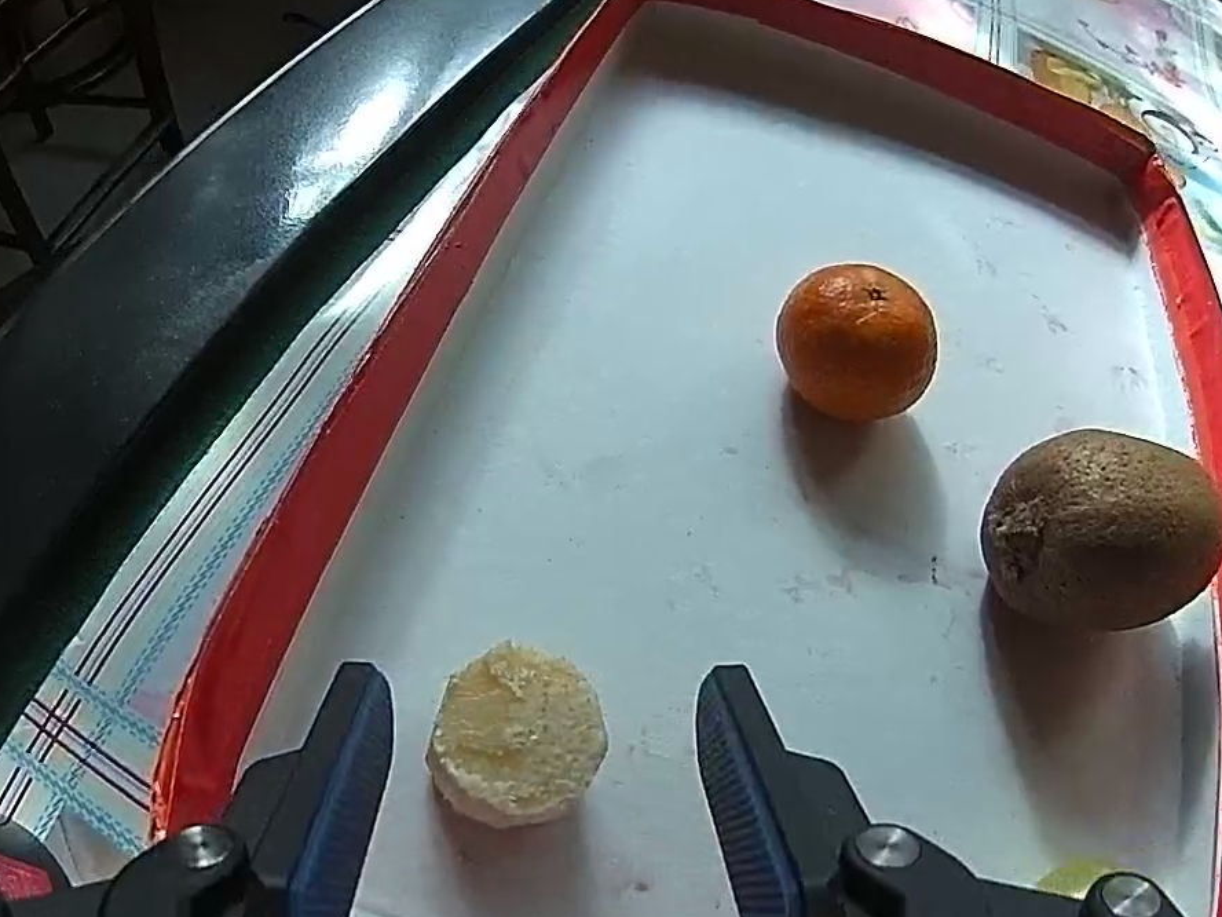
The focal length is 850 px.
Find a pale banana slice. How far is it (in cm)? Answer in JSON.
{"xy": [516, 734], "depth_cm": 12.2}
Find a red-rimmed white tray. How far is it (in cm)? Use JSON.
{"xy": [1191, 307], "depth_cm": 19.6}
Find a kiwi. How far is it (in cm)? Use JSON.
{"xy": [1101, 528], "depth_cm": 12.9}
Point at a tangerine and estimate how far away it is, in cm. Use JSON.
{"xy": [858, 342], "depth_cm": 16.4}
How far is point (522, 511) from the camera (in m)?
0.169
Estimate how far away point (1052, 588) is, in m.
0.137
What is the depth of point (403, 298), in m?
0.162
